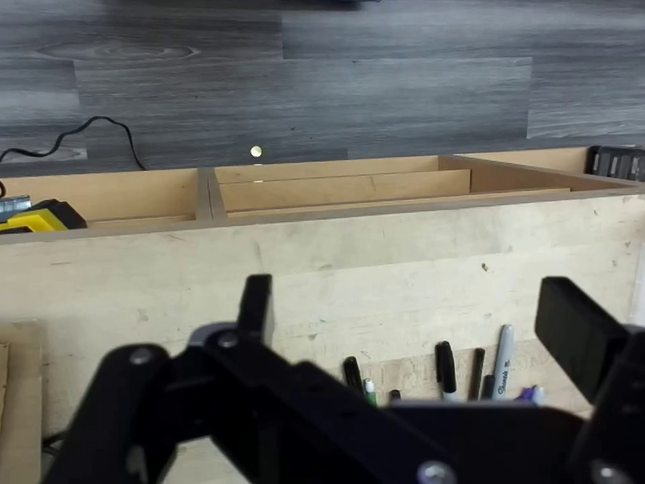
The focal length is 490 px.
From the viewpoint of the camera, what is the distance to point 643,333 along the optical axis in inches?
4.81

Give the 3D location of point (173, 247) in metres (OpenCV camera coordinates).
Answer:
(-0.117, 0.004, 0.383)

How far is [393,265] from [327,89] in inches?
38.61

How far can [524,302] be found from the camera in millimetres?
475

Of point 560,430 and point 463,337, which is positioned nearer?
point 560,430

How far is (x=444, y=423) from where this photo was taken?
3.61 inches

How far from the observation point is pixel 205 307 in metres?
0.400

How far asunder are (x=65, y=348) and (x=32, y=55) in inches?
40.53

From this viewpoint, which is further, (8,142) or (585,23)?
(585,23)

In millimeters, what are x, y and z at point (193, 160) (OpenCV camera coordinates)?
(-335, -212, 1277)

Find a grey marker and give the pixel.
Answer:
(504,362)

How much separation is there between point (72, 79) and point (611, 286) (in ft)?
3.906

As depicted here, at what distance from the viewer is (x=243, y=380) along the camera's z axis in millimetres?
99

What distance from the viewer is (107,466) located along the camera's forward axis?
7.8cm

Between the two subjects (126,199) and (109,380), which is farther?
(126,199)

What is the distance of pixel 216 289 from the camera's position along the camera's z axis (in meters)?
0.399

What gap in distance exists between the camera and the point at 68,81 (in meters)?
1.165

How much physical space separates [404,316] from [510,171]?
706mm
